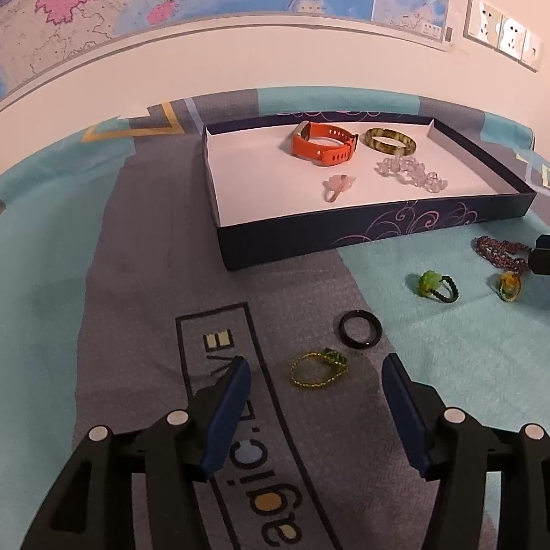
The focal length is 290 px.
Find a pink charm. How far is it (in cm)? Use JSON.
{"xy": [335, 184], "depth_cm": 21.7}
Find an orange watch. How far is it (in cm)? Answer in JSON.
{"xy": [327, 155], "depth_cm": 23.7}
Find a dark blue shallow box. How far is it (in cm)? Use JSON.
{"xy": [270, 239], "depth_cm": 15.6}
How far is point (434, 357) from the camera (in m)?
0.137
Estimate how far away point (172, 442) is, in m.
0.062
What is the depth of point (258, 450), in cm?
10.3
